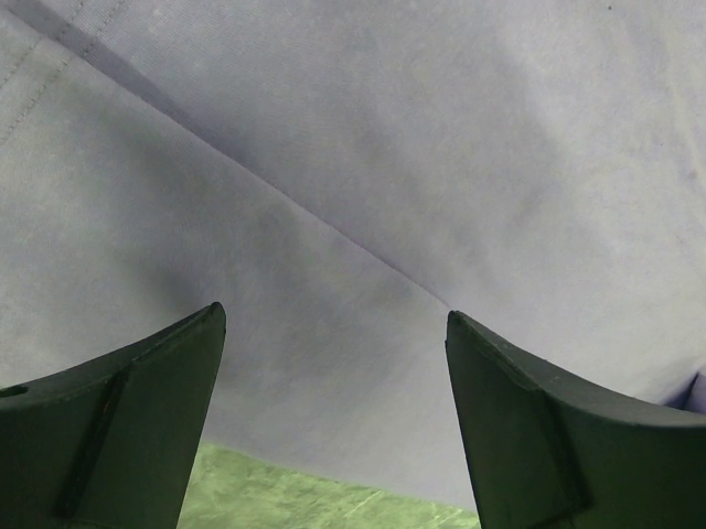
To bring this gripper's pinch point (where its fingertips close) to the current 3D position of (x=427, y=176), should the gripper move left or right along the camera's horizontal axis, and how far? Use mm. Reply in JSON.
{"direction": "right", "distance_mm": 37}

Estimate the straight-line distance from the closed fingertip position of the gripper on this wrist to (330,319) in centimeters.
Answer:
4.1

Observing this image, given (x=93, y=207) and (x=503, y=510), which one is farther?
(x=93, y=207)

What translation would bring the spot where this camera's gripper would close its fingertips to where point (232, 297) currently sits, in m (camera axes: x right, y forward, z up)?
(-0.041, 0.019, 0.006)

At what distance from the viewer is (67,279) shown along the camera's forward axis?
0.144 meters

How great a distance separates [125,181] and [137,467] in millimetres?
88

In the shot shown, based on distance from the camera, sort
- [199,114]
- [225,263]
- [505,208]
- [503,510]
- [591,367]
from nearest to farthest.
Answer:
[503,510]
[199,114]
[225,263]
[505,208]
[591,367]

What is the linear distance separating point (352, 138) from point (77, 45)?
0.087 meters

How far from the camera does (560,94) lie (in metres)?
0.179

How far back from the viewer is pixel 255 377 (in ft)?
0.624

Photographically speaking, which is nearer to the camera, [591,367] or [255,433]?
[255,433]

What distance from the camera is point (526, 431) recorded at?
0.266 ft

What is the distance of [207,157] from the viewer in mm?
143

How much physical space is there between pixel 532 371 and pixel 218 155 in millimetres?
114

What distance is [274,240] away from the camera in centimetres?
16.4

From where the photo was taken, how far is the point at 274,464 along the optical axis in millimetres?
220

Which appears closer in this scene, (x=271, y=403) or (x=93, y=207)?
(x=93, y=207)

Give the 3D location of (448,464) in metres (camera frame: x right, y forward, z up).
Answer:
(0.062, 0.275, -0.127)

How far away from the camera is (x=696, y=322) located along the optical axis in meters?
0.305

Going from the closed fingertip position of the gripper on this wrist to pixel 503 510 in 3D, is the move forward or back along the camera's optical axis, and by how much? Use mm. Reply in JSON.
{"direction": "back", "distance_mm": 56}

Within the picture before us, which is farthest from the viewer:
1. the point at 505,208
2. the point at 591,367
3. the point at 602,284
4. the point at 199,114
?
the point at 591,367

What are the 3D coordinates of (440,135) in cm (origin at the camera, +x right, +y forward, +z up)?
(3.5, 16.8, 5.2)

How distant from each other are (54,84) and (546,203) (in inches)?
7.72

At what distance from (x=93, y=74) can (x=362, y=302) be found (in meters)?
0.127

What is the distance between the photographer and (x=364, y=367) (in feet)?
0.691

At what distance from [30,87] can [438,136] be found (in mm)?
133

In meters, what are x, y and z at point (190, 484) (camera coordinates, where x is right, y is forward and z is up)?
(-0.077, 0.206, -0.105)
